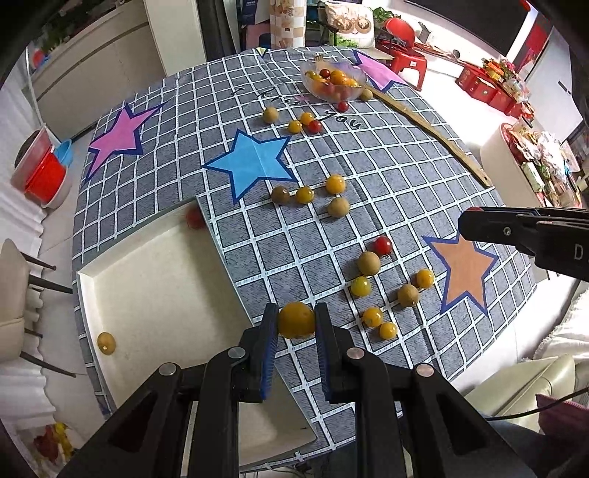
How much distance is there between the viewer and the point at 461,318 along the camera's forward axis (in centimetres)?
23.5

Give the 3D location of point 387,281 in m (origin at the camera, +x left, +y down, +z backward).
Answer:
(-0.106, 0.035, -0.250)

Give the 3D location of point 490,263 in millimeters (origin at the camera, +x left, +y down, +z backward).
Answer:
(-309, 20, -264)

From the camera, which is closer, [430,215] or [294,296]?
[294,296]

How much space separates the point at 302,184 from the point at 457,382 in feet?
1.118

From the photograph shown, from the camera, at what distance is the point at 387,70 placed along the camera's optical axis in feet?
1.342

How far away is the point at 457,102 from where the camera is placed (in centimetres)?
133.0

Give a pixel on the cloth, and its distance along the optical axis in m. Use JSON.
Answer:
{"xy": [344, 267], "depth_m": 0.253}

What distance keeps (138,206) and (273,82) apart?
0.347m

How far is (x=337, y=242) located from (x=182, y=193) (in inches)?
8.49

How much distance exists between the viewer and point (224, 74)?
384 millimetres

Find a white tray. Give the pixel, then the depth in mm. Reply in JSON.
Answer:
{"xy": [147, 279], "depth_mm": 234}

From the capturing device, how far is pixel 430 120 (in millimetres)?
358

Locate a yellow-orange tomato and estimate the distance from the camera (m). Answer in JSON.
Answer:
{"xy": [296, 319], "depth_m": 0.114}

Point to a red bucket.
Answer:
(40,176)

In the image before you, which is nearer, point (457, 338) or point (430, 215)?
point (457, 338)

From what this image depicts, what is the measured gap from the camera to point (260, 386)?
2.62 inches

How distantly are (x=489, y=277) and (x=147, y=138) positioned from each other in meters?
0.623

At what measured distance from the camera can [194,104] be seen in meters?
0.343

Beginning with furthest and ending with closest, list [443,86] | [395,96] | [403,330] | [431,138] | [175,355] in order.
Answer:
[443,86]
[395,96]
[431,138]
[403,330]
[175,355]

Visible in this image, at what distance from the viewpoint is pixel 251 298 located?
0.781 feet
